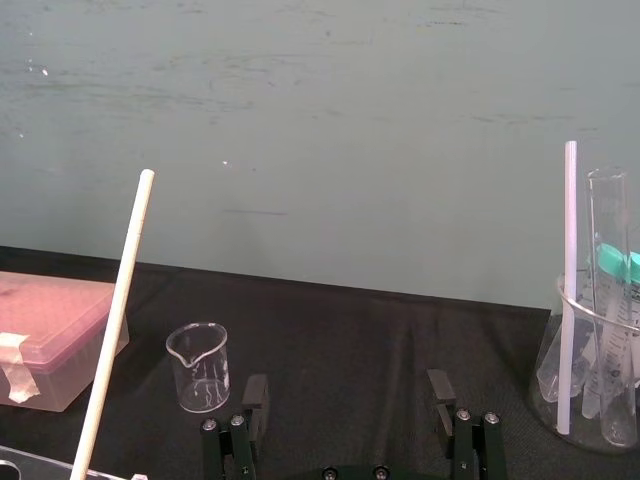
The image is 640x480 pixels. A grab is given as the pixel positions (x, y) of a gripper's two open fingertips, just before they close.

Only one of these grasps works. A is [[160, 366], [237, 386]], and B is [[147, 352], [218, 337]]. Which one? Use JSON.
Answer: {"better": "A", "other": "slips"}

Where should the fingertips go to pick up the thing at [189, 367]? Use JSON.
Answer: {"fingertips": [[154, 382], [245, 363]]}

